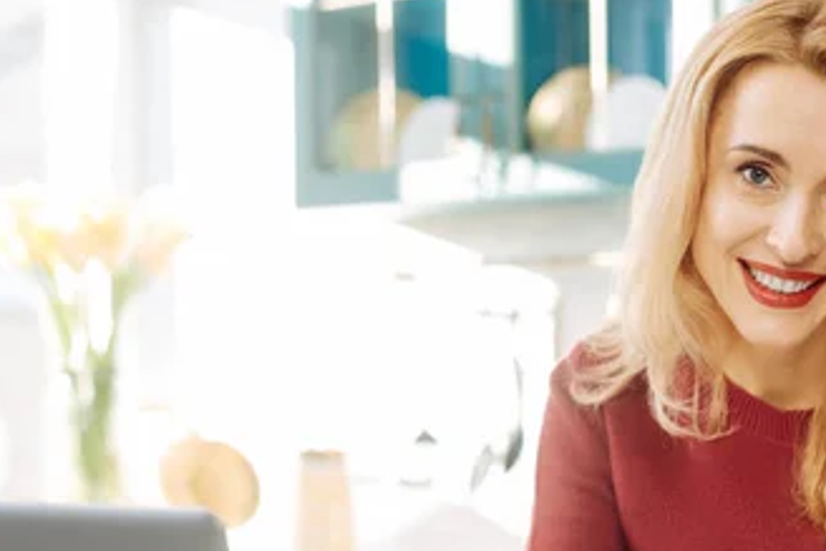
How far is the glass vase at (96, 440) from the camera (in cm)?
333.2
